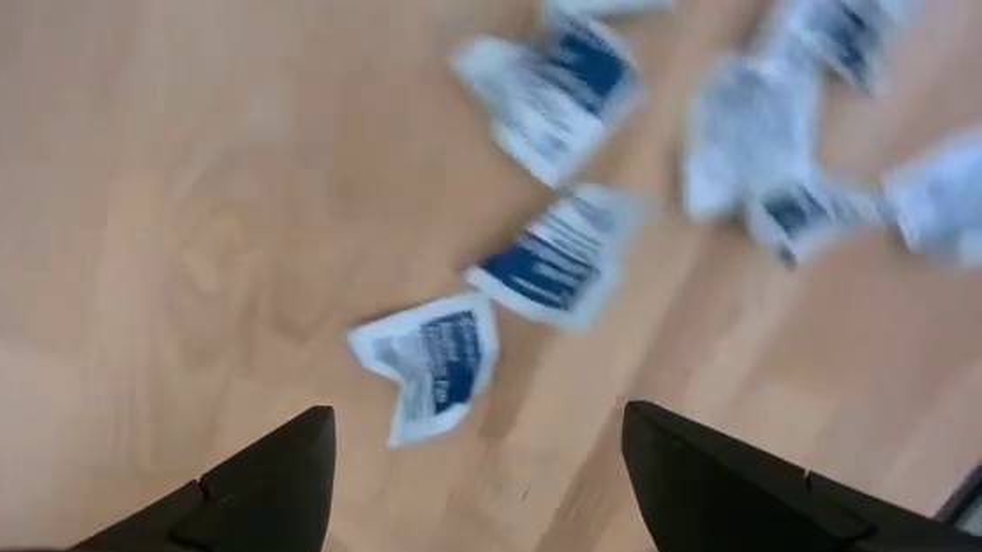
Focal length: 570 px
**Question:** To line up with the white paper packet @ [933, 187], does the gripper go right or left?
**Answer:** right

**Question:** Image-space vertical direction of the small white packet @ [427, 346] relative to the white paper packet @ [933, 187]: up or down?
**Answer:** down

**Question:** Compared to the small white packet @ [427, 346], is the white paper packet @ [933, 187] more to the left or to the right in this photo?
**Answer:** right

